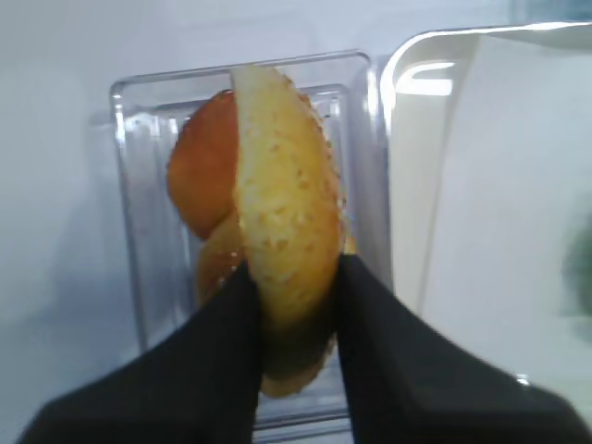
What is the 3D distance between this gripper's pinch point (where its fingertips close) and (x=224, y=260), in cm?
12.6

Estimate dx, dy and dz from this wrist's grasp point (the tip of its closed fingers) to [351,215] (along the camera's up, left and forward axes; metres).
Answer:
(0.019, -0.033, 0.160)

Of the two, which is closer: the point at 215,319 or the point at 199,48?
the point at 215,319

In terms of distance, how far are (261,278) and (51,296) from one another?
9.45 inches

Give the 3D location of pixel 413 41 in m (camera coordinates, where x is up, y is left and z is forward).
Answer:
(0.095, -0.069, 0.272)

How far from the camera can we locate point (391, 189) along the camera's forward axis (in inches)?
11.08

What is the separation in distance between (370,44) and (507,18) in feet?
0.280

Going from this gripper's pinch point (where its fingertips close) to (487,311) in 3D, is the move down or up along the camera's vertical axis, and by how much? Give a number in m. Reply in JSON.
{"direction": "down", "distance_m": 0.042}

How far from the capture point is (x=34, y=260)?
28.4cm

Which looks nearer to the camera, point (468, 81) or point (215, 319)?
point (215, 319)

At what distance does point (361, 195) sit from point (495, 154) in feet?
0.281

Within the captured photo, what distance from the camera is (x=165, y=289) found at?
0.935 feet

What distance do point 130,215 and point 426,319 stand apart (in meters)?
0.197

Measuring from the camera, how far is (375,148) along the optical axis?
28.1 cm

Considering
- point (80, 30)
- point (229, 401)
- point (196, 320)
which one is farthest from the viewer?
point (80, 30)

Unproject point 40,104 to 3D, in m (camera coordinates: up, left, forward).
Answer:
(0.059, 0.156, 0.279)

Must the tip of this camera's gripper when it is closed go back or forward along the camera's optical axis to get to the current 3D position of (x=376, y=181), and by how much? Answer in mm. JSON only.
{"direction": "forward", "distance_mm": 158}

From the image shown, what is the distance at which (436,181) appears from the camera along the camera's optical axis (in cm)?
28.2

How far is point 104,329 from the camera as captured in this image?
287 mm

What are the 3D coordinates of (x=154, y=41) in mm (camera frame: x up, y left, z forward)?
(97, 87, 277)

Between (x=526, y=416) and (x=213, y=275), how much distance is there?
0.208 meters

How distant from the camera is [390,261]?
0.260 m

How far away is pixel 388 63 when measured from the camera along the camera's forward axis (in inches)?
10.88

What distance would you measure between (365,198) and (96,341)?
0.629 ft

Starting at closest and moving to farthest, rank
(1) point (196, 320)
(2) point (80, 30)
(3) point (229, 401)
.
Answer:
(3) point (229, 401) → (1) point (196, 320) → (2) point (80, 30)

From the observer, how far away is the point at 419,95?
0.914ft

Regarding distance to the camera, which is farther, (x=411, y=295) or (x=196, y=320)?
(x=411, y=295)
